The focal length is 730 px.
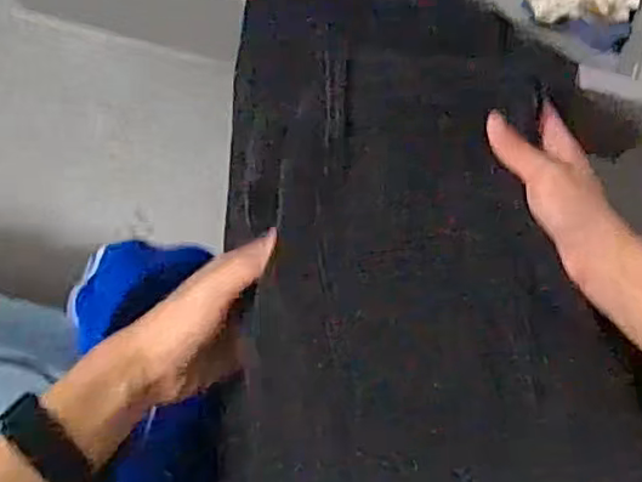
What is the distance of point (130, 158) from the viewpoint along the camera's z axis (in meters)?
1.127

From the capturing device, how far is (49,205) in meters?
1.124

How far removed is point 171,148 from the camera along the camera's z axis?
1.131 m

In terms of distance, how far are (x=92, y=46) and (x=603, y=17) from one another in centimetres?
71.4

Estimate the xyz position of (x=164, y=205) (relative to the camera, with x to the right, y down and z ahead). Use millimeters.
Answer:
(-232, -58, 1151)

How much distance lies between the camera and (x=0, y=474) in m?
0.405

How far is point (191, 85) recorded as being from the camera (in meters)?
1.103

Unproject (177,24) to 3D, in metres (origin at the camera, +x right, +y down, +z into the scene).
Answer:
(-0.204, -0.315, 1.066)

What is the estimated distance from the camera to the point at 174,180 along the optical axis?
44.90 inches

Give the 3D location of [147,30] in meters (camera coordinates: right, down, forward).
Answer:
(-0.245, -0.304, 1.064)

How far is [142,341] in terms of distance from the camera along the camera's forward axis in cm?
45.4

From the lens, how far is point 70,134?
43.34 inches

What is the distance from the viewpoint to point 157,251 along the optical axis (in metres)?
0.753
